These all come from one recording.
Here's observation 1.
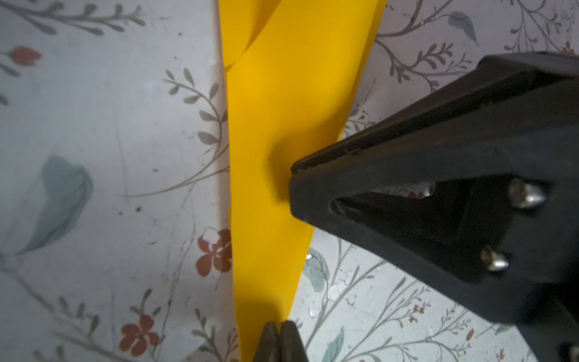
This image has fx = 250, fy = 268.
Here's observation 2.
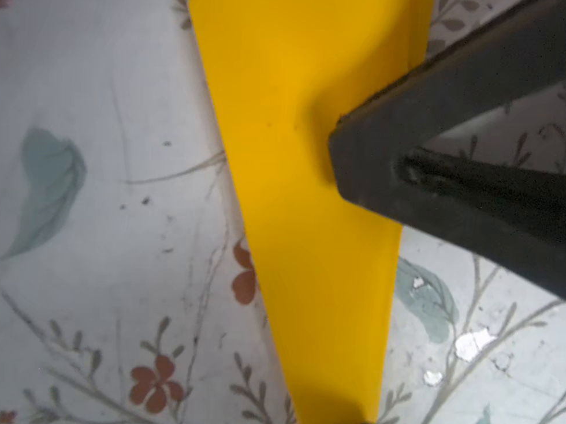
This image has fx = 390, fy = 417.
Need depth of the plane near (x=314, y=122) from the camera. around 93 millimetres
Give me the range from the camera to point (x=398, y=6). around 90 millimetres
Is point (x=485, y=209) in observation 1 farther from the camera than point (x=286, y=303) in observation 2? no
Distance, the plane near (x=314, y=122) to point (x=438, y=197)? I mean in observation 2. around 35 millimetres
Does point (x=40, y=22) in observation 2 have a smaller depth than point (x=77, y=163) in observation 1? no
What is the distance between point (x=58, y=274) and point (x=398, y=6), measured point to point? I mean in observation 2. around 97 millimetres
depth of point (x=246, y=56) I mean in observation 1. around 91 millimetres
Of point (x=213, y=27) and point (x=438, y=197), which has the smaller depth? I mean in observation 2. point (x=438, y=197)
